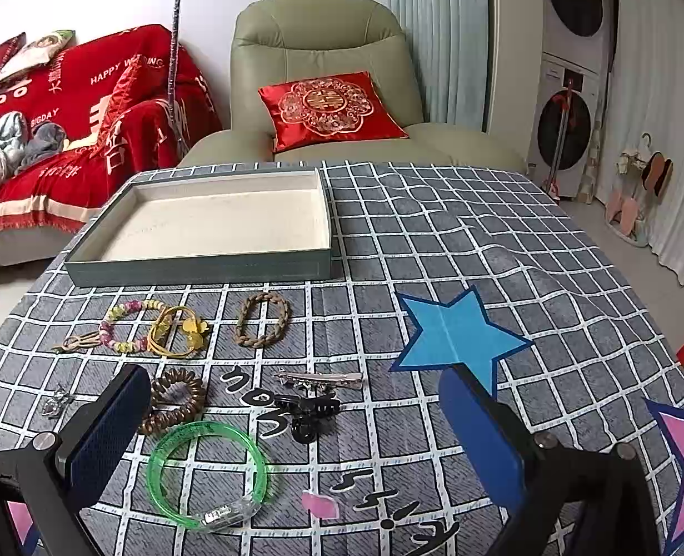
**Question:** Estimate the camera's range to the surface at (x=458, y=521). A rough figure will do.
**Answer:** Roughly 16 centimeters.

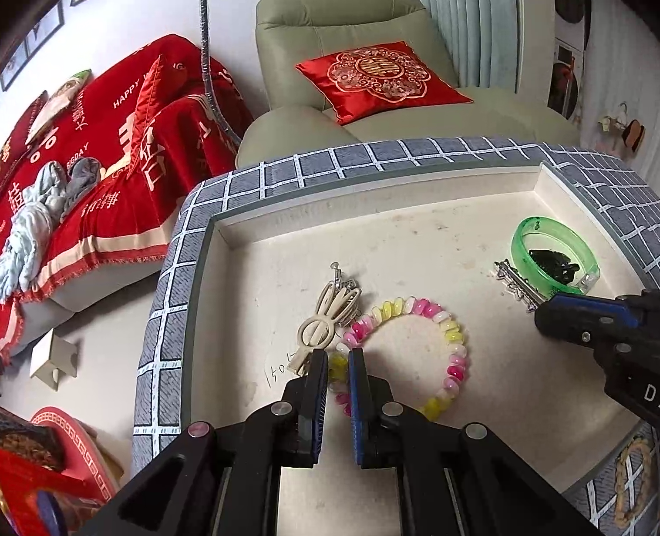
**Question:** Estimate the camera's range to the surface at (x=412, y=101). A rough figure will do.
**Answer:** Roughly 60 centimeters.

